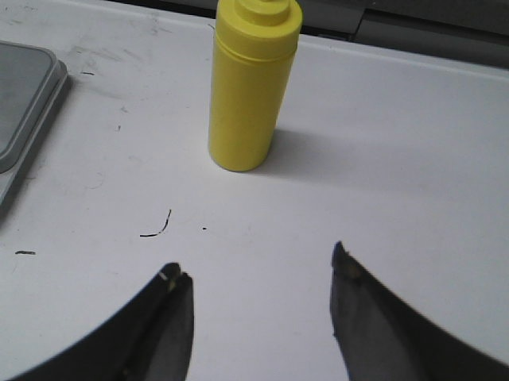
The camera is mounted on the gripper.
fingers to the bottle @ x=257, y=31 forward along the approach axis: 18.0cm
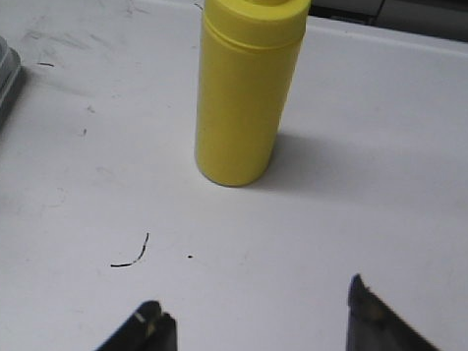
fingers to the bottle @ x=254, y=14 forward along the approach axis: 17.9cm
